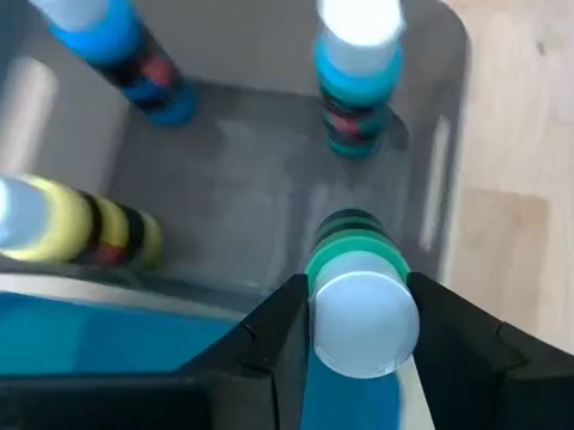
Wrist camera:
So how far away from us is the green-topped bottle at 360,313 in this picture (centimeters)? 8.8cm
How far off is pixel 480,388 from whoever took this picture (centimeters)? 6.2cm
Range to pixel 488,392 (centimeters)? 5.9cm
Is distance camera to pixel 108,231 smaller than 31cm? yes
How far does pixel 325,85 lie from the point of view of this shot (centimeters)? 15.5cm
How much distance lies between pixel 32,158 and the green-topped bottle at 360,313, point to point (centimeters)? 20.2cm
